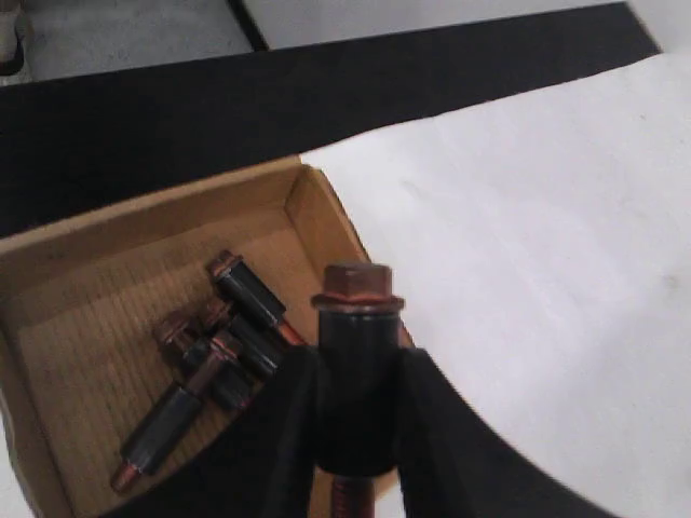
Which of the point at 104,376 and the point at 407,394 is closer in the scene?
the point at 407,394

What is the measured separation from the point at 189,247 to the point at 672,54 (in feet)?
2.063

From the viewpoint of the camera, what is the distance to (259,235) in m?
0.316

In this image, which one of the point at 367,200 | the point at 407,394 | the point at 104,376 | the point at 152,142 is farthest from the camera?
the point at 367,200

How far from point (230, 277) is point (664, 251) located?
1.346 ft

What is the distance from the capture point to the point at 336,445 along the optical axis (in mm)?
106

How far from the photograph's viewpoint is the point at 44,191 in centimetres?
27.6

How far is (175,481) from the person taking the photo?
6.7cm

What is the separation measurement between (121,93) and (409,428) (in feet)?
0.958

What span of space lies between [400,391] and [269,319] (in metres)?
0.182

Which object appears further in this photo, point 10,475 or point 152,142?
point 152,142

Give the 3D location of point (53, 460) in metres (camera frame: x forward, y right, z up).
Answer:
(0.228, -0.124, -0.095)

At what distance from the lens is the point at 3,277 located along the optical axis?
22.6 centimetres

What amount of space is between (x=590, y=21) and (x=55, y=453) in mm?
652

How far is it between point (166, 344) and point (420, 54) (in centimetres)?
32.7

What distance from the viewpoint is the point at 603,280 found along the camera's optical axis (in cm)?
44.0

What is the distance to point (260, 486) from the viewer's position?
66mm

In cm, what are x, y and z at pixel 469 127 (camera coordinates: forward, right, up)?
(44.8, 10.3, 9.1)

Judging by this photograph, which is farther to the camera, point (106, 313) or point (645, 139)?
point (645, 139)

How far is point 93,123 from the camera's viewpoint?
0.304 metres

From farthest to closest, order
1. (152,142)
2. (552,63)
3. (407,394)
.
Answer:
1. (552,63)
2. (152,142)
3. (407,394)

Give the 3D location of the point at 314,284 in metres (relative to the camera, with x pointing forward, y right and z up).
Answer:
(0.317, -0.019, -0.029)

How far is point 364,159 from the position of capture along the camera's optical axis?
380mm
